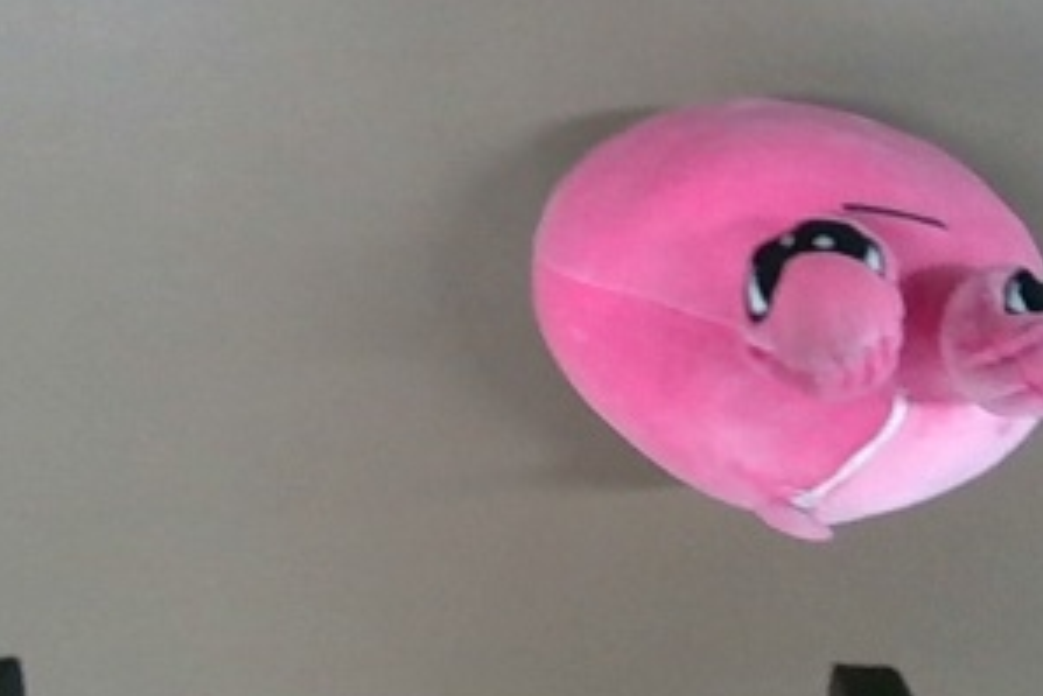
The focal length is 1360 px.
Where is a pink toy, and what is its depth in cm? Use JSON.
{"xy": [785, 288], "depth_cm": 38.6}
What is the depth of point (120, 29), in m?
0.546
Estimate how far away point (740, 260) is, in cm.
43.4
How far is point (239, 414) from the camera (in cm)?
57.9
